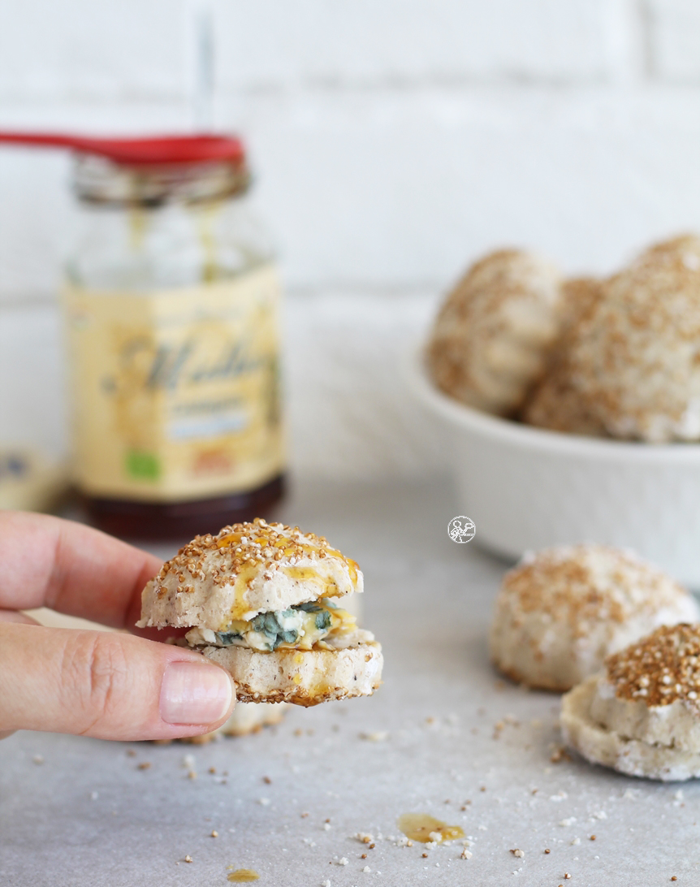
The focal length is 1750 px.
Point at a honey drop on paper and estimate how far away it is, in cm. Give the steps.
Position in the image: (427, 828)
Endpoints: (397, 822), (463, 835)
Span in the image = √((463 − 397)² + (835 − 822)²) = 67 px
Physical span ≈ 1.4 cm
Distance from the camera = focal length × physical span / span in the image = 1750 × 1.4 / 67 = 36.6 cm
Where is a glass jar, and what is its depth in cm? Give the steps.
Position in the image: (173, 348)
Endpoints: (162, 165), (183, 535)
Span in the image = √((183 − 162)² + (535 − 165)²) = 371 px
Physical span ≈ 11.0 cm
Distance from the camera = focal length × physical span / span in the image = 1750 × 11.0 / 371 = 51.9 cm
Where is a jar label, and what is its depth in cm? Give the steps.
Position in the image: (175, 388)
Endpoints: (110, 497), (265, 266)
Span in the image = √((265 − 110)² + (497 − 266)²) = 278 px
Physical span ≈ 8.2 cm
Distance from the camera = focal length × physical span / span in the image = 1750 × 8.2 / 278 = 51.6 cm
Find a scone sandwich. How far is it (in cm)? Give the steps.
Position in the image: (268, 612)
Endpoints: (169, 560), (380, 671)
Span in the image = √((380 − 169)² + (671 − 560)²) = 238 px
Physical span ≈ 4.8 cm
Distance from the camera = focal length × physical span / span in the image = 1750 × 4.8 / 238 = 35.3 cm
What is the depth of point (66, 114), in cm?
56.5
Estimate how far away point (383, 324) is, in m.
0.600
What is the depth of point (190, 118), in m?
0.573
